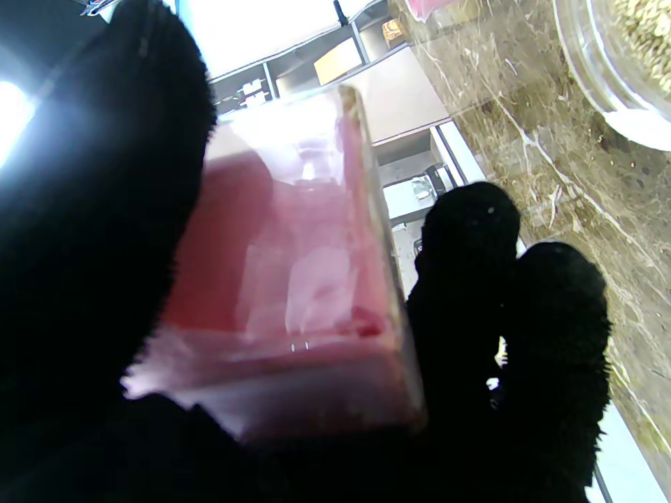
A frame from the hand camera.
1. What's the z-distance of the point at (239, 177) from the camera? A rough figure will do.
9 cm.
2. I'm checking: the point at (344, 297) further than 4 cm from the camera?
Yes.
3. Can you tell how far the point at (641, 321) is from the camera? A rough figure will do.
32 cm.
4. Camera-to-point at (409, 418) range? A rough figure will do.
8 cm.
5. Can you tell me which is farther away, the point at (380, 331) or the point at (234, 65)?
The point at (234, 65).
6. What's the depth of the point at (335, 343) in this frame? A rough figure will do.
7 cm.
